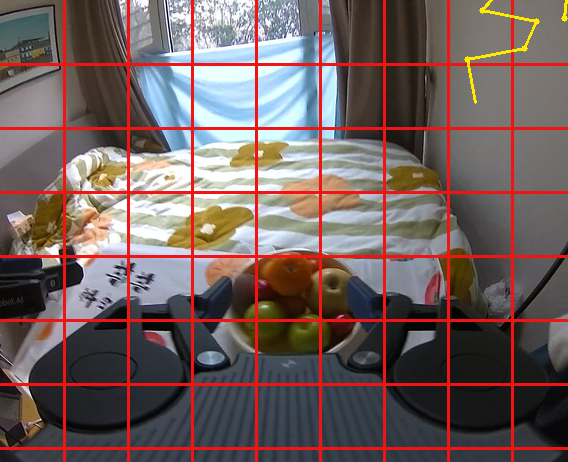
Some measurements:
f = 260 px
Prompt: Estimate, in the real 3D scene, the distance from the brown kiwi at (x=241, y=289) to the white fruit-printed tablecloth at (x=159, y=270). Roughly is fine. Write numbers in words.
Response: Eight inches

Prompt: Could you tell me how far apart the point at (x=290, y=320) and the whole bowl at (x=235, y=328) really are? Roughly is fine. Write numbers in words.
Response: Three inches

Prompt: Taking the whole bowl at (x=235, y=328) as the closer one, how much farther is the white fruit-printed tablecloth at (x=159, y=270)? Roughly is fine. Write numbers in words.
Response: Five inches

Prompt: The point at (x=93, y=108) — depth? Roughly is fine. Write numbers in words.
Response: Fifty-five inches

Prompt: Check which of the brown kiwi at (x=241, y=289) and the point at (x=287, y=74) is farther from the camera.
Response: The point at (x=287, y=74)

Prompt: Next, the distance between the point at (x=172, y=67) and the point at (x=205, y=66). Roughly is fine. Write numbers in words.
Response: Nine inches

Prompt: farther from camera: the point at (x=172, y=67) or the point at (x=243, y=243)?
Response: The point at (x=172, y=67)

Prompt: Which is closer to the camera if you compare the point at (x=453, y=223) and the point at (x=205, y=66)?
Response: The point at (x=453, y=223)

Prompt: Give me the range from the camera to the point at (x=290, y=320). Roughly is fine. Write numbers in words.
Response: Thirteen inches

